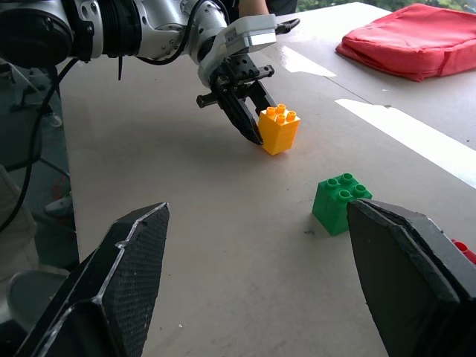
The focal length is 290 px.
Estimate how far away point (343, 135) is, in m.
0.340
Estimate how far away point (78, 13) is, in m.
0.260
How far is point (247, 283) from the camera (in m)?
0.211
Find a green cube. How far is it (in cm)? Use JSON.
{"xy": [336, 191], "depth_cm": 23.1}
